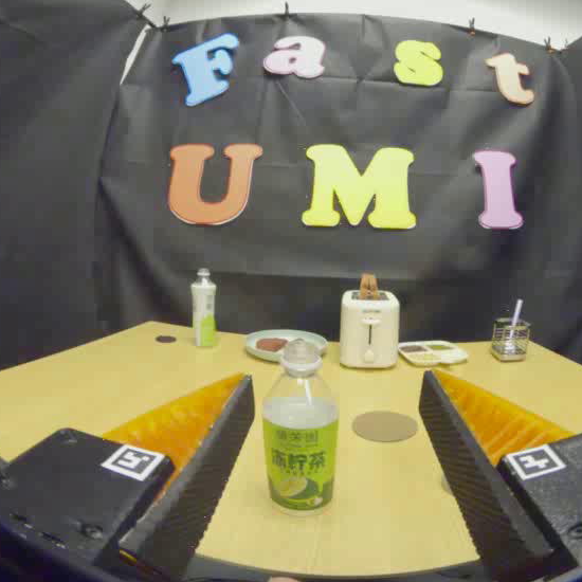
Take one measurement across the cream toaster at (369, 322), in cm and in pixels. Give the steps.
Actual size ≈ 12.5 cm
Edges: (339, 321), (399, 323)
Size in pixels = √((399 − 339)² + (323 − 321)²) = 60 px
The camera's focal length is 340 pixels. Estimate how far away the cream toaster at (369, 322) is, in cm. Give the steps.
Depth = focal length × actual size ÷ size in pixels = 340 × 12.5 ÷ 60 = 70.8 cm
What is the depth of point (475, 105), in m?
1.047
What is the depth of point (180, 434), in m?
0.090
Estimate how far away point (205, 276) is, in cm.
78.3
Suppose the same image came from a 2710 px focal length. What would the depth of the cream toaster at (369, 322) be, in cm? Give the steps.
Depth = focal length × actual size ÷ size in pixels = 2710 × 12.5 ÷ 60 = 564.6 cm
